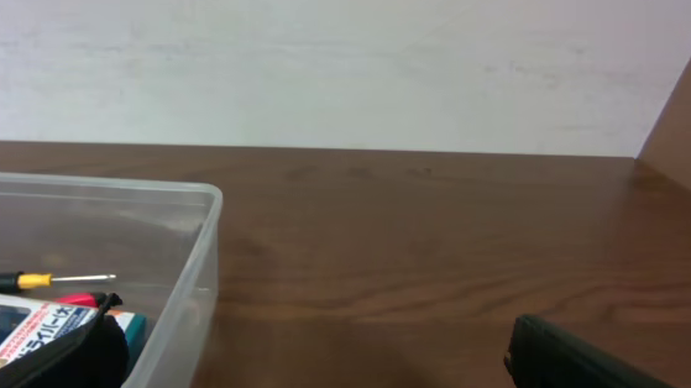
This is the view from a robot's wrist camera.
**tool tip to the container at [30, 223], distance please
Use a full sentence.**
Measured at the fingertips, my distance to the container is 31.1 cm.

**tool tip to the black-handled screwdriver, distance please
Use a full sentence.**
Measured at the fingertips, my distance to the black-handled screwdriver is 32.5 cm.

